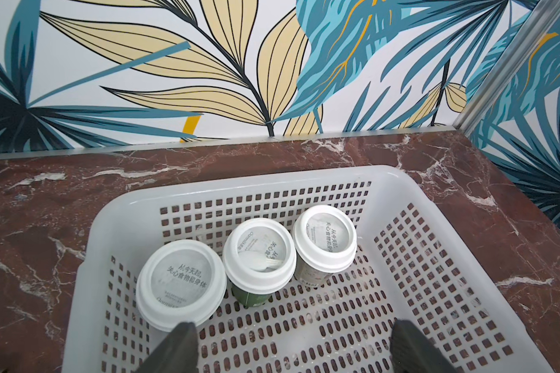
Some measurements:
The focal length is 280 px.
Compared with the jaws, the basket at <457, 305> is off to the right.
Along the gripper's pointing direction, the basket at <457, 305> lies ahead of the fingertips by 6 in.
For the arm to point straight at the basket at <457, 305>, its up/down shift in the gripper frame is 7 in down.
